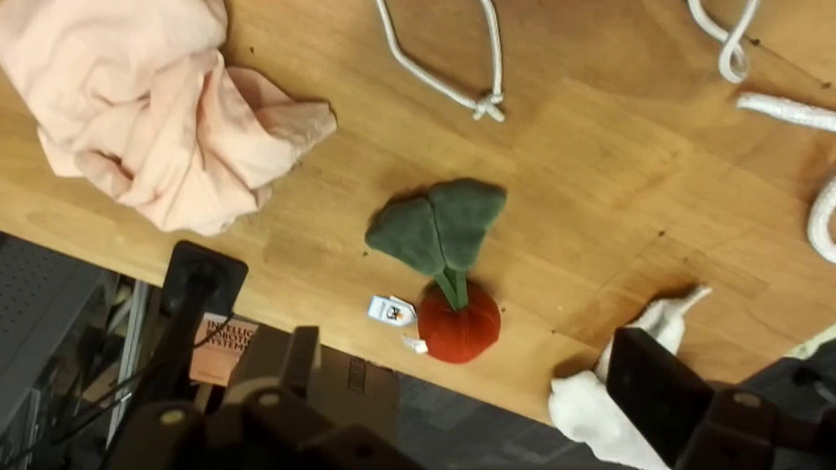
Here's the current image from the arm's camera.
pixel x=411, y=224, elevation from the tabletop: 1.0 inches.
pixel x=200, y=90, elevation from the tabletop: 1.6 inches.
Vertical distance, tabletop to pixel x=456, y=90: 0.0 inches.
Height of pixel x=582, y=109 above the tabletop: 0.0 inches.
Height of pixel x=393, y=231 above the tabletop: 1.1 inches.
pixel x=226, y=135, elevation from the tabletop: 1.7 inches.
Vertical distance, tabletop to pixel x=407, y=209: 0.7 inches.
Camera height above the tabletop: 16.0 inches.
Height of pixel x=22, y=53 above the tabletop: 0.8 inches.
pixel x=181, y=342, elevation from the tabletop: 3.9 inches.
